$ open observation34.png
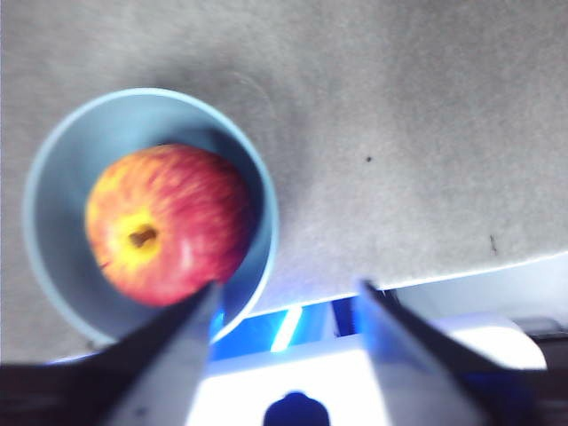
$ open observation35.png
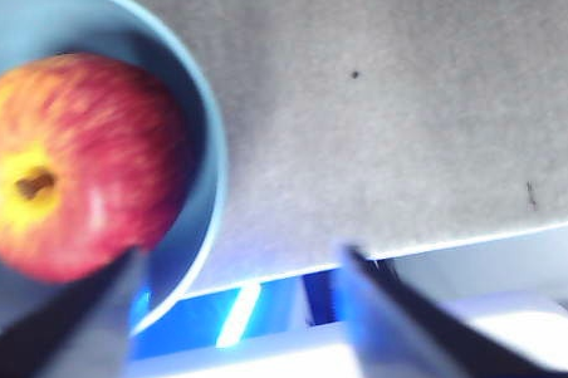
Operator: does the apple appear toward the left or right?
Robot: left
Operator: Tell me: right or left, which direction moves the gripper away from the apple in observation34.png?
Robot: right
